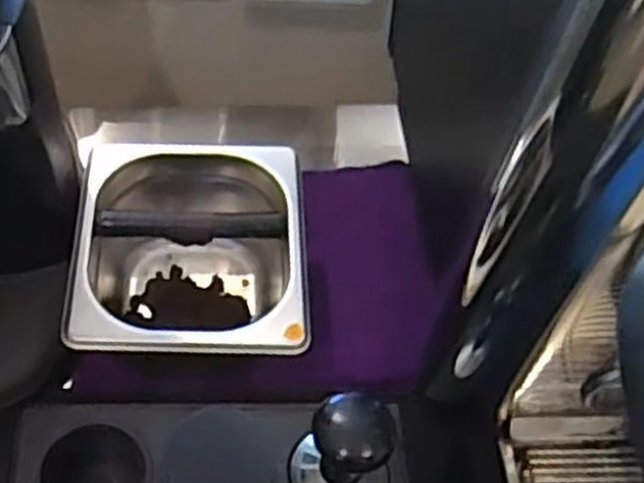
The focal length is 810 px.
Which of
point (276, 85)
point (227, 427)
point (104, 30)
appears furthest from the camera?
point (276, 85)

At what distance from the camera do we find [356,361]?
25.08 inches

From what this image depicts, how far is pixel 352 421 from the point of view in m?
0.447

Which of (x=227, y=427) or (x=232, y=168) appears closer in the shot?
(x=227, y=427)

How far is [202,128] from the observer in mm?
912

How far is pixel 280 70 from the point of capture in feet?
2.791

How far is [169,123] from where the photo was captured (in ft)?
2.950

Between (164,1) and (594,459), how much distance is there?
54.4 centimetres

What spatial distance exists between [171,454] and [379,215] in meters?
0.305

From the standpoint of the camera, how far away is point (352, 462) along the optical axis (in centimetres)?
43.4

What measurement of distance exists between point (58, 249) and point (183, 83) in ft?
1.080

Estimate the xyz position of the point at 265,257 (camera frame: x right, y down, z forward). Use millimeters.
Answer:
(-47, 13, 663)

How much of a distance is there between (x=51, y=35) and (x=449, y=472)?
0.529 metres

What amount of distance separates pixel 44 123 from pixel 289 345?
218 mm

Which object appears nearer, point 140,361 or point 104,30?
point 140,361

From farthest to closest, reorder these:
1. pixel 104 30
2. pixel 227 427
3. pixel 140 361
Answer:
pixel 104 30, pixel 140 361, pixel 227 427

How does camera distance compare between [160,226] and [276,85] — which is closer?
[160,226]

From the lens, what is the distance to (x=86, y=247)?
551 millimetres

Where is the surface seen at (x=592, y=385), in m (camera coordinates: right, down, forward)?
(0.138, 0.075, 0.450)

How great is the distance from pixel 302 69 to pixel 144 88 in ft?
0.548

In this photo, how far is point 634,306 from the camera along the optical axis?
217mm

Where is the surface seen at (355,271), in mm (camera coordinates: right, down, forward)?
(26, 25, 687)

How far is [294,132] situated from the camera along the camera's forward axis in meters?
0.911
